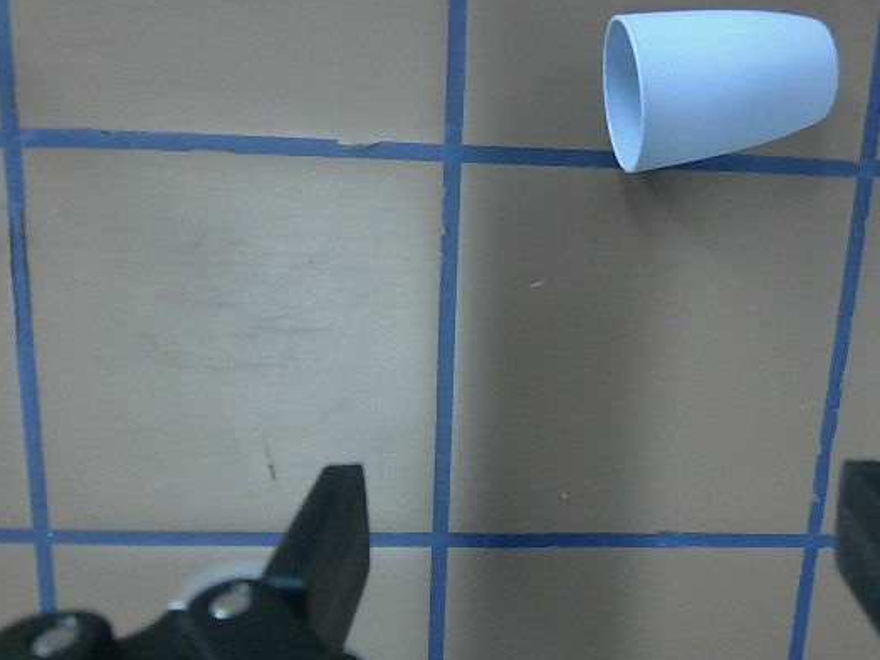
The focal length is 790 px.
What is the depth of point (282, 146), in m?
0.43
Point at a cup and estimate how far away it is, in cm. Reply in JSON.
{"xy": [704, 84], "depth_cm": 37.1}
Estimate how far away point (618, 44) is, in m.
0.41
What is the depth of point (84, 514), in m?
0.47
